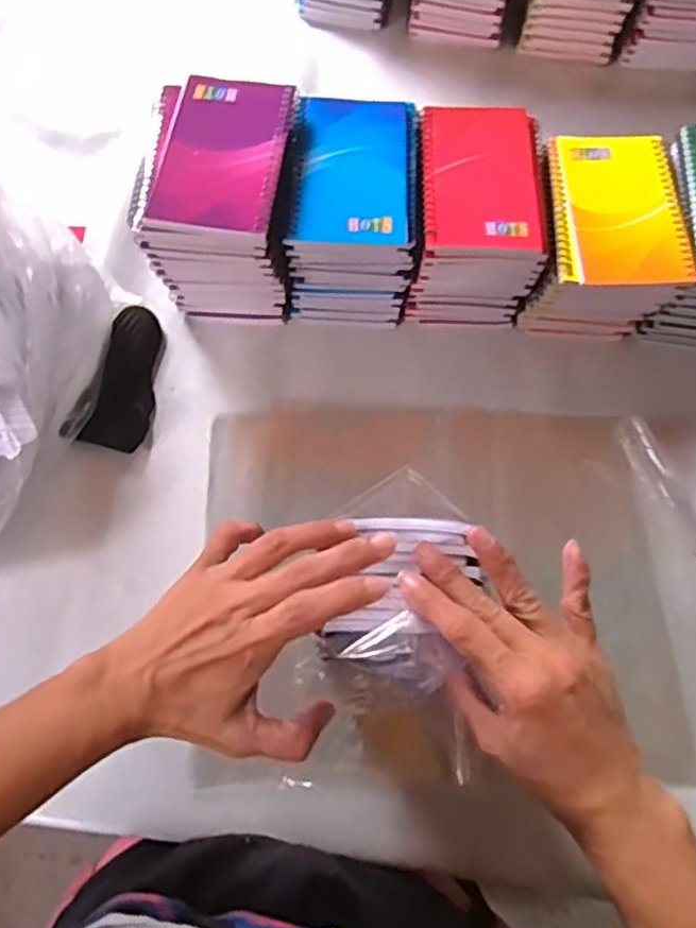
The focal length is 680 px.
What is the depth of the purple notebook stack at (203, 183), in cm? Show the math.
Edge pixels: (219, 78), (210, 319)
Physical span ≈ 18.6 cm
Span in pixels = √((219 − 210)² + (319 − 78)²) = 241 px
Distance = focal length × physical span / span in pixels = 680 × 18.6 / 241 = 52.5 cm
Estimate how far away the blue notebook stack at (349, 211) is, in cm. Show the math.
Edge pixels: (358, 100), (345, 323)
Physical span ≈ 17.8 cm
Span in pixels = √((358 − 345)² + (323 − 100)²) = 223 px
Distance = focal length × physical span / span in pixels = 680 × 17.8 / 223 = 54.3 cm
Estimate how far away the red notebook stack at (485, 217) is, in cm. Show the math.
Edge pixels: (490, 107), (472, 326)
Physical span ≈ 17.8 cm
Span in pixels = √((490 − 472)² + (326 − 107)²) = 220 px
Distance = focal length × physical span / span in pixels = 680 × 17.8 / 220 = 55.0 cm
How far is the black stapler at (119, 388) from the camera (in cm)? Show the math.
Edge pixels: (149, 309), (83, 443)
Physical span ≈ 11.8 cm
Span in pixels = √((149 − 83)² + (443 − 309)²) = 149 px
Distance = focal length × physical span / span in pixels = 680 × 11.8 / 149 = 53.9 cm
